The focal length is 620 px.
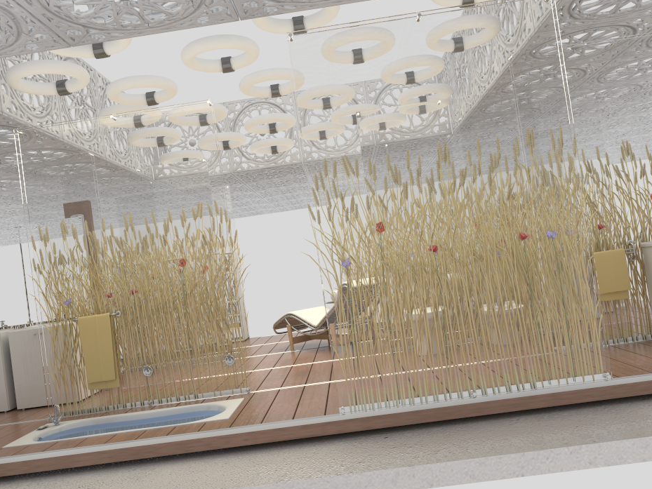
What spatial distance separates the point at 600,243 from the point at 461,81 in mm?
2141

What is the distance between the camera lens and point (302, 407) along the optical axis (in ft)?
14.9

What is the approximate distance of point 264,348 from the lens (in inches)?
342

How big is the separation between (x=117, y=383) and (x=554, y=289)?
12.0ft

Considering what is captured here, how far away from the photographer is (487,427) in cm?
398

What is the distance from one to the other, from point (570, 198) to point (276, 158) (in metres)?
7.00

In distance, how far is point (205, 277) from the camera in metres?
5.45

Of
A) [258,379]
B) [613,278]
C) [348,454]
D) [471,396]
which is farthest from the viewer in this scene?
[258,379]

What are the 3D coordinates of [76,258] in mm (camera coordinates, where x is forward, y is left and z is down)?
(5497, 2211, 125)

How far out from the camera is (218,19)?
432 cm

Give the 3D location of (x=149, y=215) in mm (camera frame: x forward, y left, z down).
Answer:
(5488, 1558, -260)

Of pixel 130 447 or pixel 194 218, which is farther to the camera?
pixel 194 218

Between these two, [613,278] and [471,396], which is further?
[613,278]

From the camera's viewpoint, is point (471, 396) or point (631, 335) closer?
point (471, 396)

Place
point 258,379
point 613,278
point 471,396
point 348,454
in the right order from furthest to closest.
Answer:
point 258,379, point 613,278, point 471,396, point 348,454

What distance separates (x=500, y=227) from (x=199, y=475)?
2.49 meters

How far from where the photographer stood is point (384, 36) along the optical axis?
4.21 meters

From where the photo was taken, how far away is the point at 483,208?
414cm

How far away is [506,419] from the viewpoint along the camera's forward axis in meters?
4.10

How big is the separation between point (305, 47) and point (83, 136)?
8.01 ft

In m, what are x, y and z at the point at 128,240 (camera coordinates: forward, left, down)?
(5.49, 1.75, -0.03)

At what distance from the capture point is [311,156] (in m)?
4.20

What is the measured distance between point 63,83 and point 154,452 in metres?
3.65
